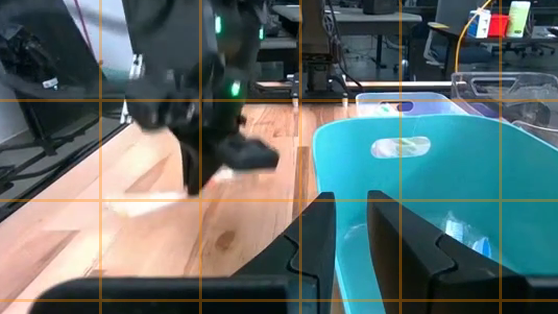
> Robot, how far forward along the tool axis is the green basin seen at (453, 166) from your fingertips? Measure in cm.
about 22 centimetres
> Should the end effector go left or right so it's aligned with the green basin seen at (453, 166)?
right
